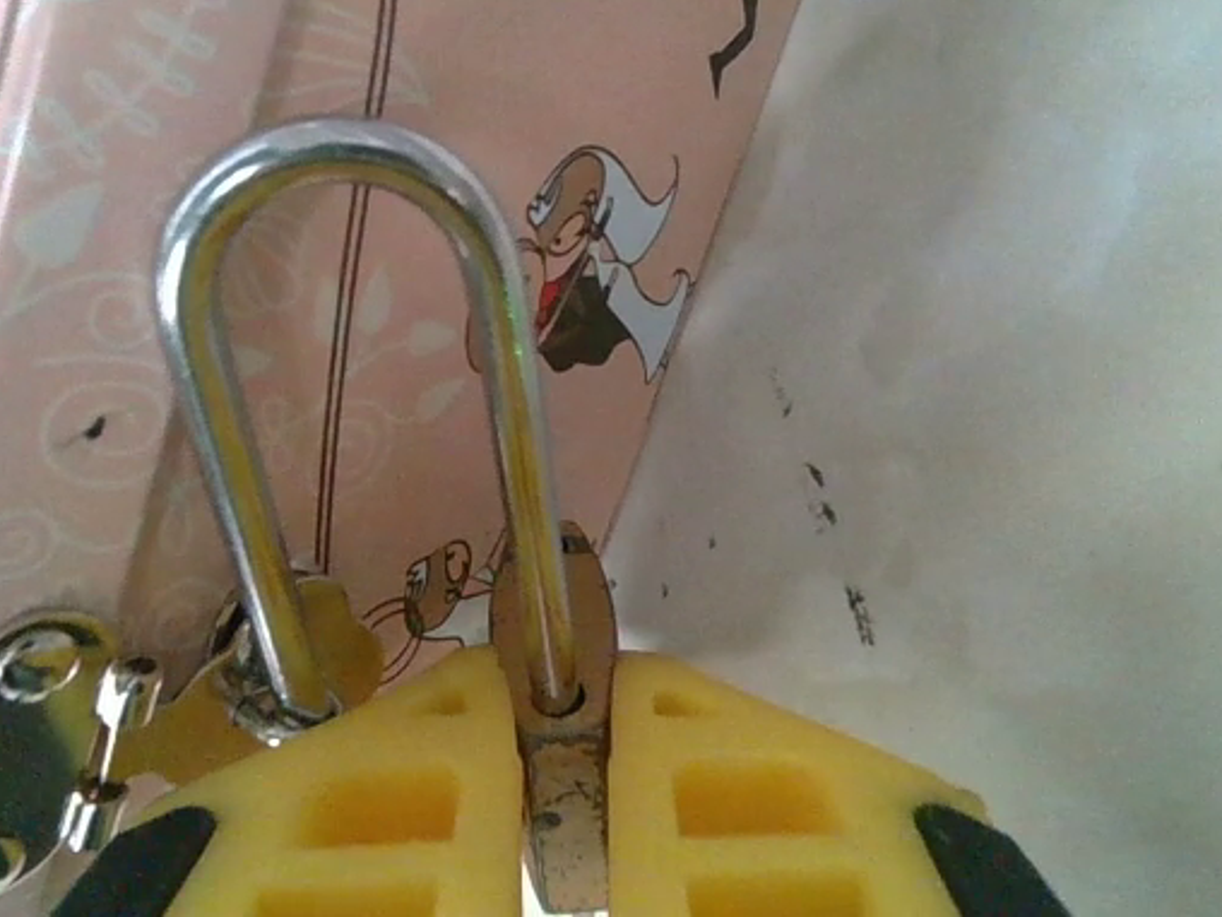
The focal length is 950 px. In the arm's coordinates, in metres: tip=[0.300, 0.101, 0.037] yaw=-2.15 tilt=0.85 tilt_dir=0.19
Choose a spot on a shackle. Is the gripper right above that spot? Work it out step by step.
Shackle: at (244, 509)
Going straight down, the gripper lands at: (703, 658)
Offset right in the image: about -0.006 m
Offset up in the image: about 0.020 m
Image right, in the arm's axes = (cos(yaw), sin(yaw)) = (cos(-2.15), sin(-2.15)) = (-0.547, -0.837)
Image up, in the arm's axes = (-sin(yaw), cos(yaw)) = (0.837, -0.547)
Move = offset right * image right + offset up * image up = -0.006 * (-0.547, -0.837) + 0.020 * (0.837, -0.547) = (0.020, -0.006) m
Target = tip + move = (0.300, 0.101) + (0.020, -0.006) = (0.320, 0.095) m
Distance to move = sqrt(0.020^2 + (-0.006)^2) = 0.021 m
Lined up (within 0.02 m)? 0.021 >= 0.02, so no
